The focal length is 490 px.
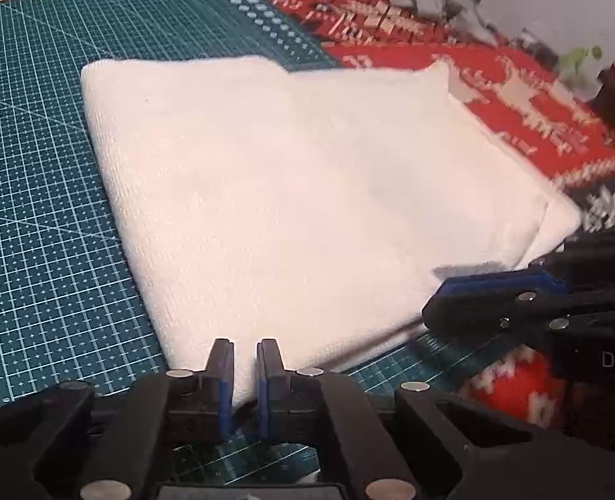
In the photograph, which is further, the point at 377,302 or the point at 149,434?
the point at 377,302

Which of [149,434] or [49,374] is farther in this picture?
[49,374]

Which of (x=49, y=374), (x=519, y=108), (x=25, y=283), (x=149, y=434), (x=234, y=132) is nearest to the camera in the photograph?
(x=149, y=434)

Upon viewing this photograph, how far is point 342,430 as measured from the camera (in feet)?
0.263

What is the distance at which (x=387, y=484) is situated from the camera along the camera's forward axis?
6.3cm

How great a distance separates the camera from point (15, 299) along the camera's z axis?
18.4 centimetres

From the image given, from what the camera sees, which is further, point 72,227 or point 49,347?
point 72,227

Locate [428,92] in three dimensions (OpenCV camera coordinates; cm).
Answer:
(9.7, -12.3, 36.1)

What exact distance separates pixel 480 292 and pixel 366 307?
5.2cm

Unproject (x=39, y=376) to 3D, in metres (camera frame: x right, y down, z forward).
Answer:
(-0.105, 0.052, 0.168)

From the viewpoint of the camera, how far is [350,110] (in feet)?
1.035

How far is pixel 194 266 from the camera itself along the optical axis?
19.7 centimetres

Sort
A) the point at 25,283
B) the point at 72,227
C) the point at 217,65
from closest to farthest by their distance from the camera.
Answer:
the point at 25,283 → the point at 72,227 → the point at 217,65

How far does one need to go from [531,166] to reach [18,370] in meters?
0.364

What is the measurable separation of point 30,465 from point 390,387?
17.6cm

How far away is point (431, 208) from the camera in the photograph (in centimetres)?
27.7

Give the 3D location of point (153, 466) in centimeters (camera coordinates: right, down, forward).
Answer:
(-2.3, 3.3, 6.6)

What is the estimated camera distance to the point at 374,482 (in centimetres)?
6.4

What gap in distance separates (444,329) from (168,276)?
0.394 ft

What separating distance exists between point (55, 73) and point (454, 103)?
1.019 feet

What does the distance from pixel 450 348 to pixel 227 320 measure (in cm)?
11.5

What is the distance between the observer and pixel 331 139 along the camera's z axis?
0.937 ft

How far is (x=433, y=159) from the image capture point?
0.307 meters
